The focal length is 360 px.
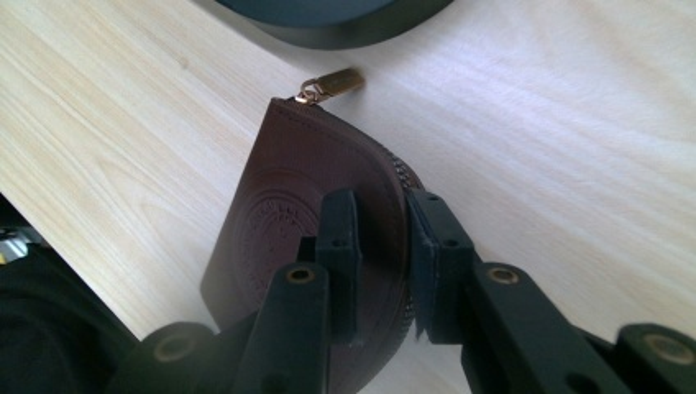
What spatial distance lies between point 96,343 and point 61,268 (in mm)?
66

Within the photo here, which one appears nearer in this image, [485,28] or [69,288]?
[485,28]

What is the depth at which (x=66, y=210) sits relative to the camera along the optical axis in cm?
22.2

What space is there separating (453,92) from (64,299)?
0.304 m

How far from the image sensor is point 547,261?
0.138m

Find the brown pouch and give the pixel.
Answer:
(286,222)

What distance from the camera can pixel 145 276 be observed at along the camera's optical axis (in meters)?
0.205

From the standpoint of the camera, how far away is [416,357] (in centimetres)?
15.8

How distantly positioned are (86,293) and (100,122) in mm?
135

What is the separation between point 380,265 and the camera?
98 mm

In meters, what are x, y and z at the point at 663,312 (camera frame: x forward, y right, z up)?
(0.127, 0.114, -0.042)

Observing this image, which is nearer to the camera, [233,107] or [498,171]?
[498,171]

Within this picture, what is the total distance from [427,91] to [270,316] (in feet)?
0.382

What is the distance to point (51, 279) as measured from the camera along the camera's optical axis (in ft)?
0.893

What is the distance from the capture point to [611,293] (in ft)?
0.433

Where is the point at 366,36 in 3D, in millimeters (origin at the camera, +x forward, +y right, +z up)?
(142, 8, 64)

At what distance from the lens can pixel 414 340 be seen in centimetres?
15.8

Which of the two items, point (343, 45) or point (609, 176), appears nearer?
point (609, 176)
